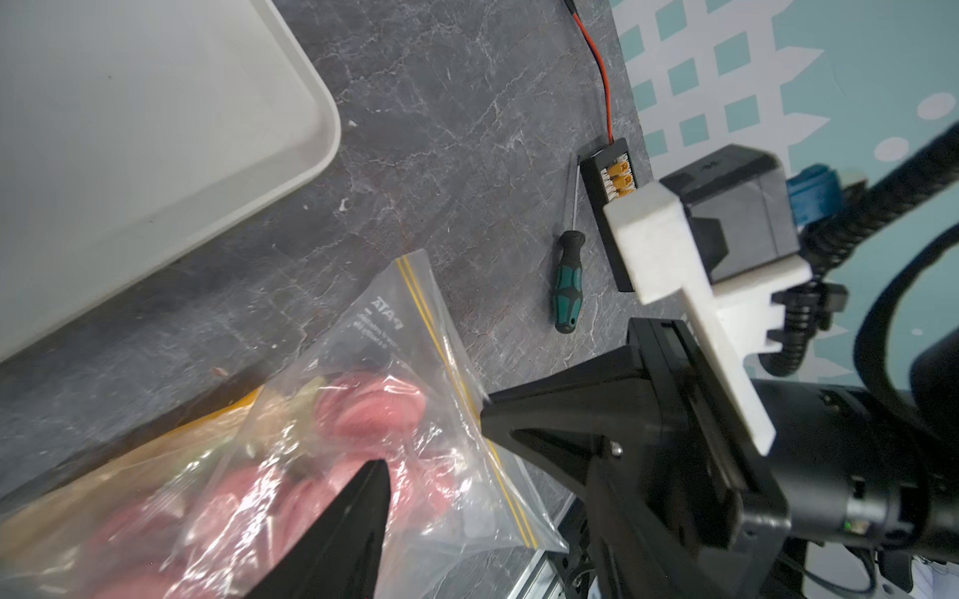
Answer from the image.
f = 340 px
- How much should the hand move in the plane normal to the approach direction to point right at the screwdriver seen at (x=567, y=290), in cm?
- Right by 7.3 cm, then down by 4.3 cm
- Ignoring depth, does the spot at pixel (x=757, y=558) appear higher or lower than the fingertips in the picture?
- Lower
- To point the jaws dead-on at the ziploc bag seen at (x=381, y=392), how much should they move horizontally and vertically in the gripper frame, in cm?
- Left by 5.4 cm, then down by 3.7 cm
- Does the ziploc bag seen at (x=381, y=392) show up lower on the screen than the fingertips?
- No
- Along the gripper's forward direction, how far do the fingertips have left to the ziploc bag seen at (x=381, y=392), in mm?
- 74 mm
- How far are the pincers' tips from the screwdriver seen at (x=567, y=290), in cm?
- 21.5 cm
